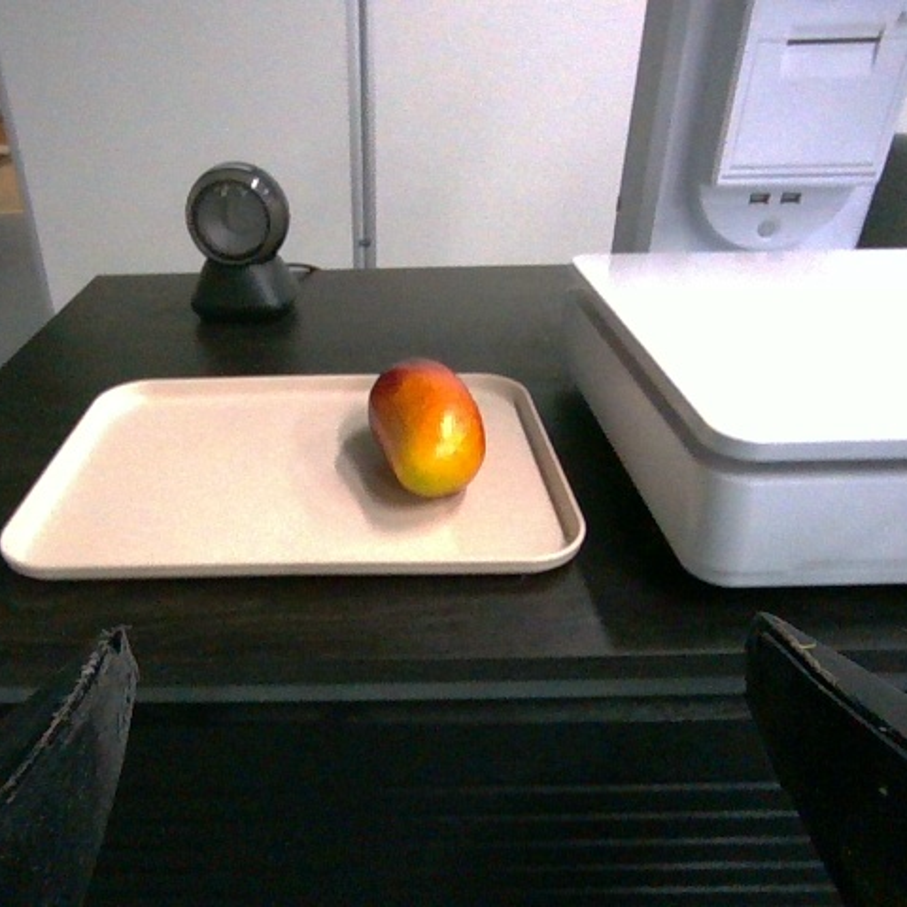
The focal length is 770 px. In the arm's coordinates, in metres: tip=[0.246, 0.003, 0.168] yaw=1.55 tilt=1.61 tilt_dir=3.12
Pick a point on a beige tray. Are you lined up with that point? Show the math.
Beige tray: at (220, 492)
Spot straight below the gripper: below the image
Error right in the image ≈ -0.094 m
Error up in the image ≈ 0.311 m
Image right, in the arm's axes = (cos(yaw), sin(yaw)) = (cos(1.55), sin(1.55)) = (0.021, 1.000)
Image up, in the arm's axes = (-sin(yaw), cos(yaw)) = (-1.000, 0.021)
Move = error right · image right + error up · image up = -0.094 · (0.021, 1.000) + 0.311 · (-1.000, 0.021) = (-0.313, -0.087) m
Target = tip + move = (0.246, 0.003) + (-0.313, -0.087) = (-0.067, -0.084) m
Distance to move = √((-0.313)² + (-0.087)²) = 0.325 m
Lined up (within 0.02 m)? 0.325 ≥ 0.02, so no
